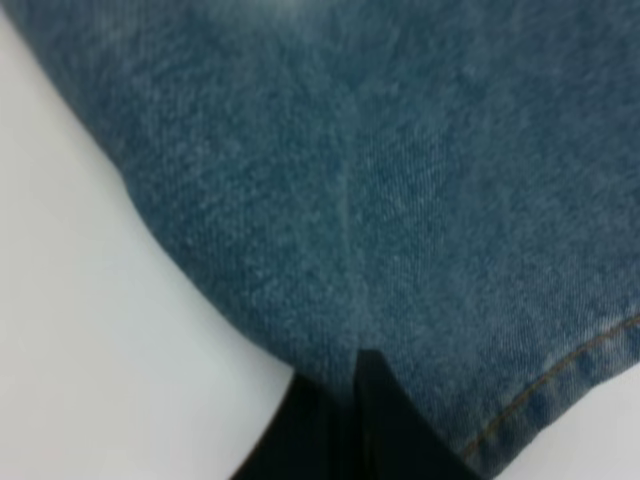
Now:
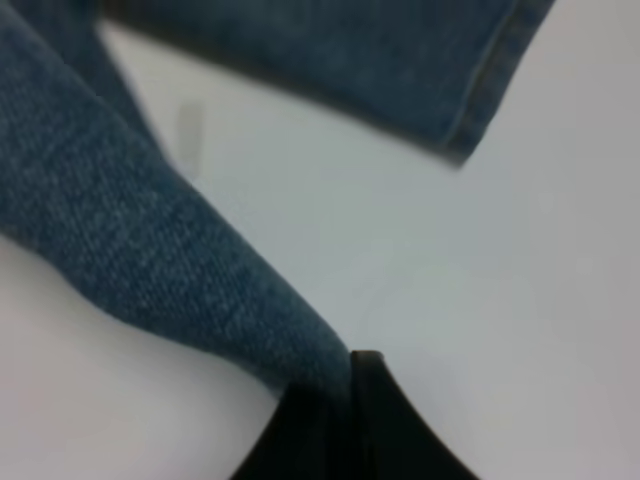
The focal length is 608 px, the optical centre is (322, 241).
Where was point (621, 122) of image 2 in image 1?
out of view
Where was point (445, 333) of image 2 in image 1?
out of view
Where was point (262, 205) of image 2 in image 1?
out of view
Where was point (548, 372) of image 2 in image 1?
out of view
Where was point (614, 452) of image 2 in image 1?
out of view
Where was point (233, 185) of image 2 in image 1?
out of view
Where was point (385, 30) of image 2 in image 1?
out of view
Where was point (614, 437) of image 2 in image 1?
out of view
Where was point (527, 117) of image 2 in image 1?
out of view
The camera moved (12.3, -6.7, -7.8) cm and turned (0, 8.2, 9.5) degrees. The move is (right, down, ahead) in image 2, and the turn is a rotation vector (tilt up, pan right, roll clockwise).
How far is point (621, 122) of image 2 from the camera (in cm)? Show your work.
Match in image 1: out of view, so can't triangulate
Depth by eye ≈ 32.3 cm
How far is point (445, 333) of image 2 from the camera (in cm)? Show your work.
Match in image 1: out of view, so can't triangulate
Depth by eye ≈ 31.9 cm
